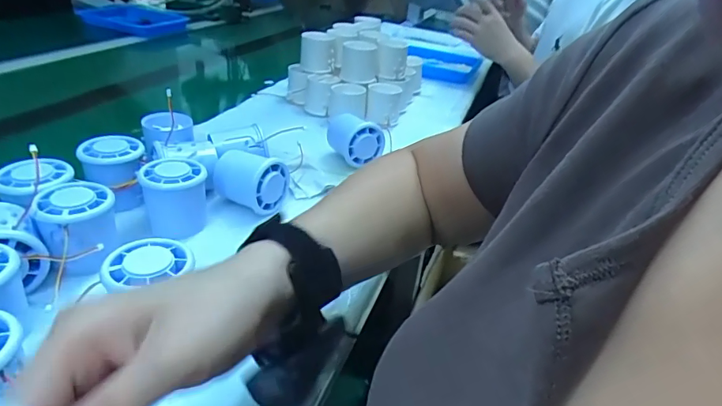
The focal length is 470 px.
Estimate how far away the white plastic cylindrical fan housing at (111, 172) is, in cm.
45.3
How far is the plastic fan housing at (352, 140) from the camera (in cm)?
59.7
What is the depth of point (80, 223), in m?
0.347
